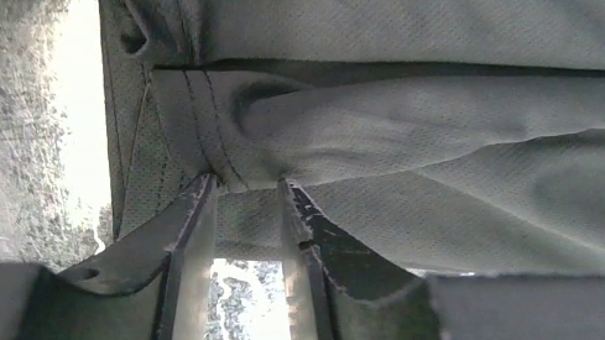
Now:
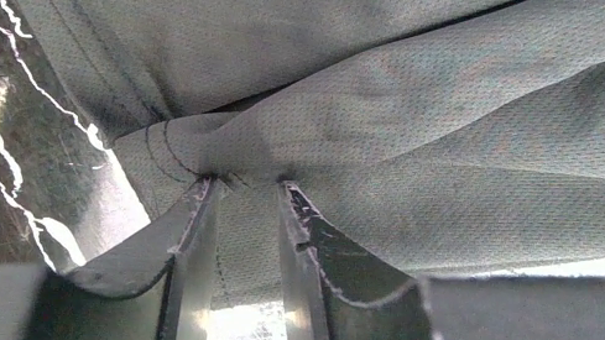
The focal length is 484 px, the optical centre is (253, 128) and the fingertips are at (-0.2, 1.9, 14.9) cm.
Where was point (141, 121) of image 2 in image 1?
[177, 43]
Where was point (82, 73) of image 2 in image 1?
out of view
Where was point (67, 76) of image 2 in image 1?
out of view
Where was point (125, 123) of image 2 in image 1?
[164, 38]
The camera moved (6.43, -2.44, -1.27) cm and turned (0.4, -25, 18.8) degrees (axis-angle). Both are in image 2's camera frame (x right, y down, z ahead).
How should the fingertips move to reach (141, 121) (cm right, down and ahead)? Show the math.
Match in image 1: (177, 43)
Lens distortion: small
Corrected for the turn = (177, 43) rotated by (-0.4, 25, -18.8) degrees = (365, 39)
Disparity in x = 365 - 141 = 224 px
Pixels from centre = 365 - 253 = 112 px
Depth = (focal length * move right - pixels from centre * move ahead) / disparity = (484 * 6.43 - 112 * (-1.27)) / 224 = (3112.12 - (-142.24)) / 224 = 3254.36 / 224 = 14.5 cm
Right of the camera = (x - centre x) * depth / focal length = (141 - 253) * 14.5 / 484 = -3.4 cm
Down from the camera = (y - centre y) * depth / focal length = (121 - 128) * 14.5 / 484 = -0.2 cm
Offset = (right, down, depth) - fingertips = (-3.4, -0.2, 14.5) - (-0.2, 1.9, 14.9) = (-3.2, -2.1, -0.4) cm
Would closing now pinch that exact spot? maybe
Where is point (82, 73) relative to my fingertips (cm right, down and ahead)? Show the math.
Match in image 1: out of view, so can't triangulate
Estimated depth: about 14.8 cm
Right of the camera = (x - centre x) * depth / focal length = (82 - 253) * 14.8 / 484 = -5.2 cm
Down from the camera = (y - centre y) * depth / focal length = (73 - 128) * 14.8 / 484 = -1.7 cm
Offset = (right, down, depth) - fingertips = (-5.2, -1.7, 14.8) - (-0.2, 1.9, 14.9) = (-5.0, -3.6, -0.1) cm
Would closing now pinch that exact spot? no
